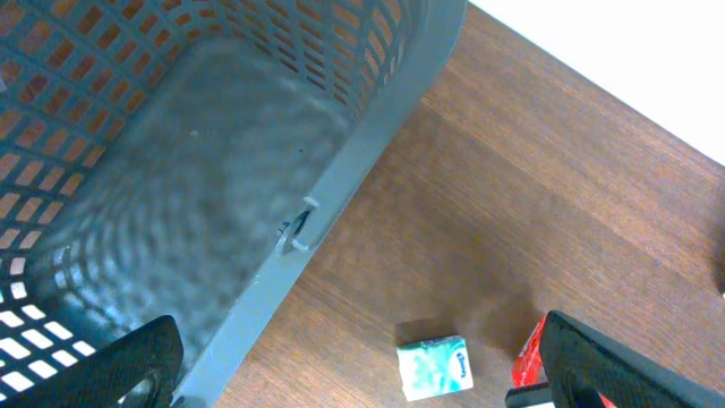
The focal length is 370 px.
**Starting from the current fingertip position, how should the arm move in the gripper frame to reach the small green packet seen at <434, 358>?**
The fingertips need to go 7.7cm right, 25.3cm down and 21.3cm forward.

